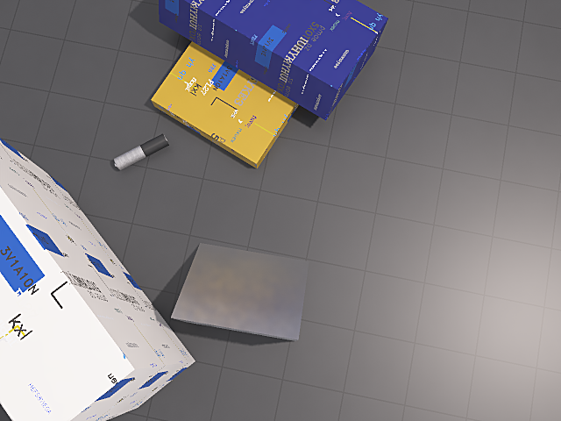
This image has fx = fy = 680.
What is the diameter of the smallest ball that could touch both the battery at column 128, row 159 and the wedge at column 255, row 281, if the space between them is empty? 8.1 centimeters
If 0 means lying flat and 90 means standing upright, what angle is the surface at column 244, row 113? 0°
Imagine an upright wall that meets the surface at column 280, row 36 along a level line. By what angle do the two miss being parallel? 74°
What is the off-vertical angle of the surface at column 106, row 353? 90°
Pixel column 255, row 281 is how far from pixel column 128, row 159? 14.1 centimeters
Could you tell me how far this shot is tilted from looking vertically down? 12°
